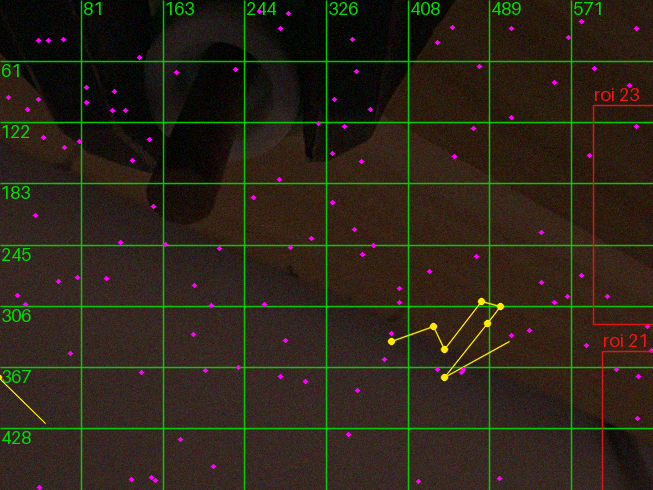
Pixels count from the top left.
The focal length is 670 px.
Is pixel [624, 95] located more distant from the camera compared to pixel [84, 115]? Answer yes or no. Yes.
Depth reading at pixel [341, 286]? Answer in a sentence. From the look of it, pixel [341, 286] is 197mm from the camera.
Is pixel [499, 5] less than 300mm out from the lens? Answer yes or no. Yes.
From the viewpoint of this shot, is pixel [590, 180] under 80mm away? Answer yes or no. No.
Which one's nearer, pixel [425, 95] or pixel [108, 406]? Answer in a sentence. For pixel [425, 95] versus pixel [108, 406], closer to the camera is pixel [425, 95].
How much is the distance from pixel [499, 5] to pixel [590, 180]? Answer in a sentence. In the real scene, pixel [499, 5] and pixel [590, 180] are separated by 54mm, point to point.
